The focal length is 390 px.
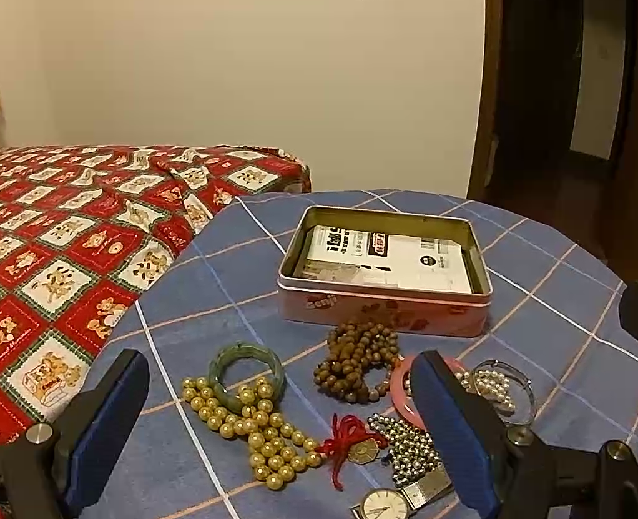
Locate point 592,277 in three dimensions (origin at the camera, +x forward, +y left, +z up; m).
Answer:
(0.396, -0.349, -0.025)

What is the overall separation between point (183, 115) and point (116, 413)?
1.860 metres

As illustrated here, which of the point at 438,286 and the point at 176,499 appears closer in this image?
the point at 176,499

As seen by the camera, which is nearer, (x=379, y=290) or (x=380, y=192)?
(x=379, y=290)

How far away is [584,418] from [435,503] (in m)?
0.152

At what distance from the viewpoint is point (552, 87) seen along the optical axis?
241.6cm

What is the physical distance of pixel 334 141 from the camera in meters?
1.579

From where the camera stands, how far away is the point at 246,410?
10.12 inches

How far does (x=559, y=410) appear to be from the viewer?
25.9 cm

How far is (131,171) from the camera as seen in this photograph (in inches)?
27.30

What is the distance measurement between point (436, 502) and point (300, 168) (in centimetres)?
67.6

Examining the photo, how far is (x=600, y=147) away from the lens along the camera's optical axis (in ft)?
8.342

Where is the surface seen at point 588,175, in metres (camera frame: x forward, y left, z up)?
(2.653, -2.347, 0.687)

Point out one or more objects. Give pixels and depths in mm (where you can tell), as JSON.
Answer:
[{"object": "watch", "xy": [384, 508], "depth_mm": 202}, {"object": "green bangle", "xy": [248, 370]}, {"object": "red-tasselled coin", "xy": [356, 451], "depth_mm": 246}, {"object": "open pink tin", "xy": [384, 314], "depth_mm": 343}]

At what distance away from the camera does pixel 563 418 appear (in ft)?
0.823

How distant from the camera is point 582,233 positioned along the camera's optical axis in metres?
1.817

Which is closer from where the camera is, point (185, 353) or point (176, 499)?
point (176, 499)

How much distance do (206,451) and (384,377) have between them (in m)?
0.152
